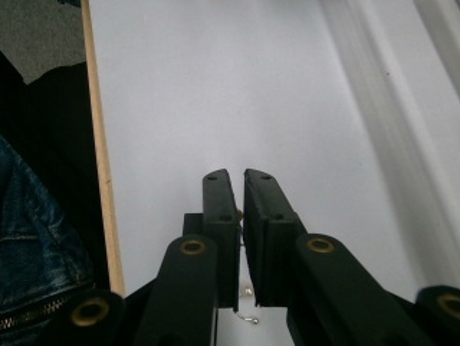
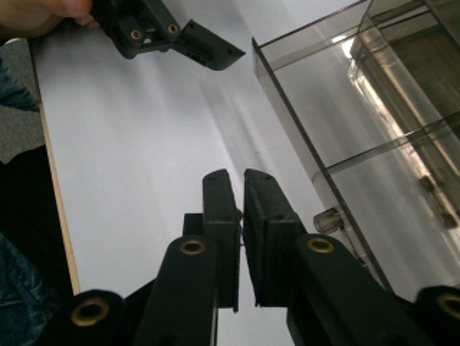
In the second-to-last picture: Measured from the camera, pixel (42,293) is one hundred eighty-nine millimetres away.
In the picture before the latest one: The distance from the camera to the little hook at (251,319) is one hundred twenty-eight millimetres.
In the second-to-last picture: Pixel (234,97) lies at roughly one hundred fifty millimetres from the camera.
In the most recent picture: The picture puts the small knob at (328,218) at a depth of one hundred forty-eight millimetres.
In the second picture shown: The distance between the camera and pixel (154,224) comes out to two hundred millimetres.
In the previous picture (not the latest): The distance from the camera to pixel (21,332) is one hundred eighty-two millimetres.
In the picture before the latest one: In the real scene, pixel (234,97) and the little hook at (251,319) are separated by ninety-nine millimetres, point to point.
